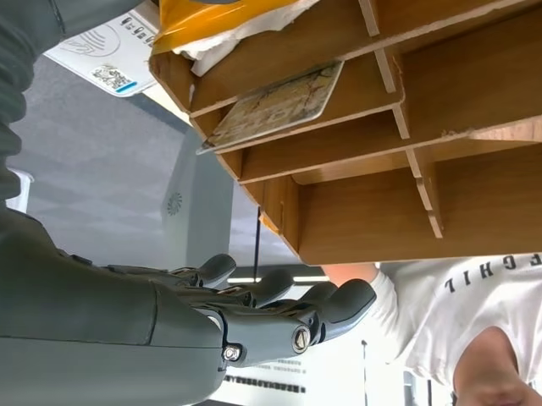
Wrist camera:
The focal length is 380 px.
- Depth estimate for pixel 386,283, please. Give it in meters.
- Approximately 0.70 m
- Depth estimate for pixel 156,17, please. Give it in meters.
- Approximately 0.20 m
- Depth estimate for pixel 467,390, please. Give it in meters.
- Approximately 0.64 m
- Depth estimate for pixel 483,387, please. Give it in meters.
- Approximately 0.63 m
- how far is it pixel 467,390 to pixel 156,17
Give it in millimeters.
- Approximately 719 mm
